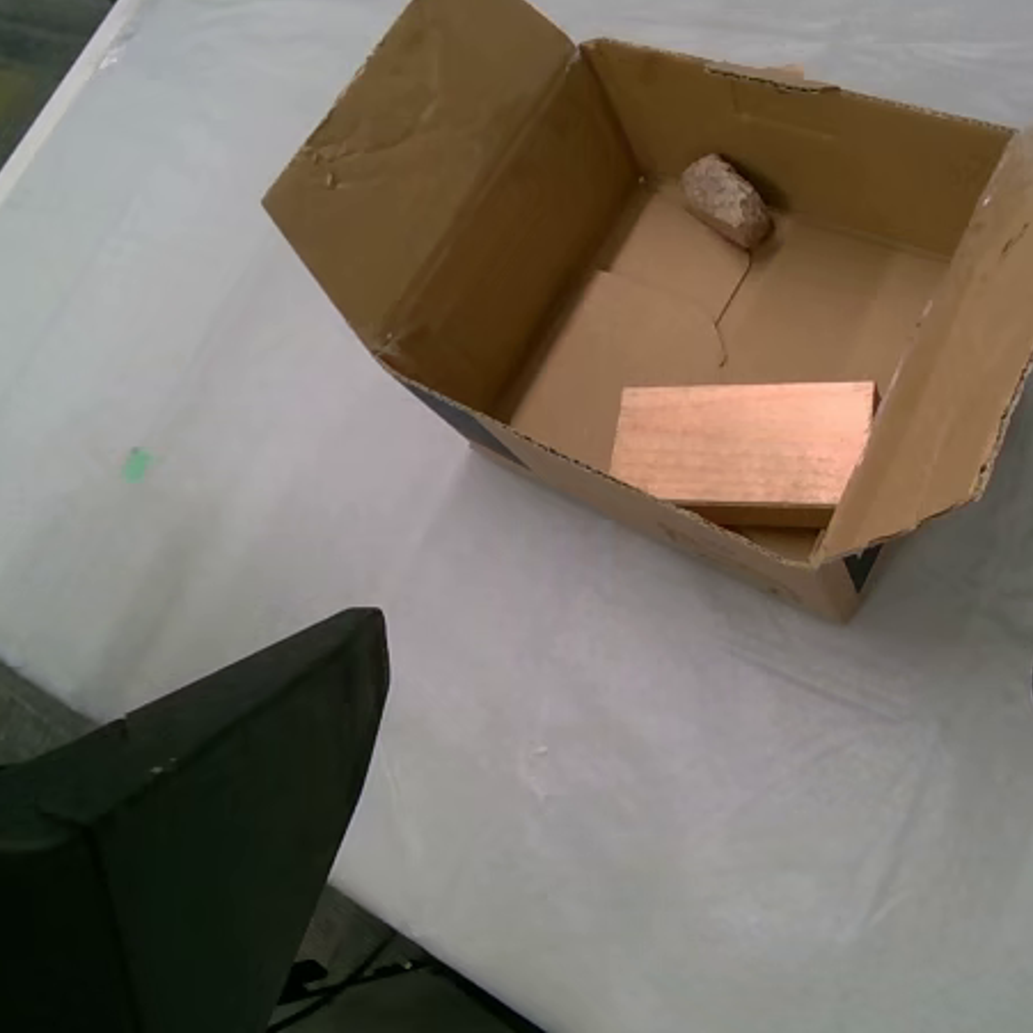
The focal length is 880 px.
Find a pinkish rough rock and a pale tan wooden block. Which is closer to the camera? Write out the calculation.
Pinkish rough rock: at (720, 195), depth ≈ 48.3 cm
Pale tan wooden block: at (745, 454), depth ≈ 41.5 cm
Comparison: 41.5 < 48.3
Answer: pale tan wooden block
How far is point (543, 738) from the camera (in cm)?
44.2
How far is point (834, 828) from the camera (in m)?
0.386
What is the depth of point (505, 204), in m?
0.459
